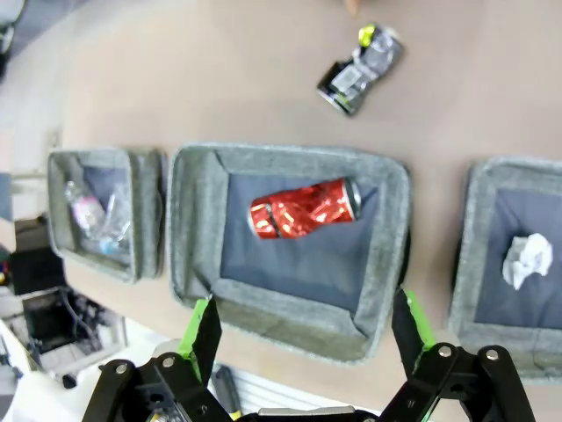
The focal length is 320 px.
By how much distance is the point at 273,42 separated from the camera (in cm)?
39.7

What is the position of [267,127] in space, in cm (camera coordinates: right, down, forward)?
(-1.5, -11.8, 41.7)

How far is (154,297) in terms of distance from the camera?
0.564 metres

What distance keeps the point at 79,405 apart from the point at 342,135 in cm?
65.3

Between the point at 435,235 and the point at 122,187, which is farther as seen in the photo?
the point at 122,187

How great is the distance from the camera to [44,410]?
423mm

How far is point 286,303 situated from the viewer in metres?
0.427

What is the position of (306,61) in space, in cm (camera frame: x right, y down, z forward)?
(3.5, -19.9, 38.0)

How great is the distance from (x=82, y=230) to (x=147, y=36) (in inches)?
16.81

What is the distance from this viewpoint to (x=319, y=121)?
383mm

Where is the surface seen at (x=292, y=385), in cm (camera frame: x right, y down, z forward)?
(2.1, 25.3, 44.5)

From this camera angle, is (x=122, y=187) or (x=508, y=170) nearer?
(x=508, y=170)

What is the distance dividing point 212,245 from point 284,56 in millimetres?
282

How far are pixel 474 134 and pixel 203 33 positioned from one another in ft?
1.367

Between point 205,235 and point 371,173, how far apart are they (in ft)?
0.815

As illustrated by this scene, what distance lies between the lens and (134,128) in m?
0.538

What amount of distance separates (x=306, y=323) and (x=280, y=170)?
201mm

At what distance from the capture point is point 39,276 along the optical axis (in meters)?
1.341

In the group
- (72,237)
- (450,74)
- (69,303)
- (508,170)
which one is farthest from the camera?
(69,303)

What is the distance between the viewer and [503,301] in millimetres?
296

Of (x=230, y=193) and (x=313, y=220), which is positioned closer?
(x=313, y=220)

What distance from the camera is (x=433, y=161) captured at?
1.074ft

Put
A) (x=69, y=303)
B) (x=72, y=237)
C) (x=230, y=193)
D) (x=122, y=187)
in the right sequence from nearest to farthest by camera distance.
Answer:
1. (x=230, y=193)
2. (x=122, y=187)
3. (x=72, y=237)
4. (x=69, y=303)
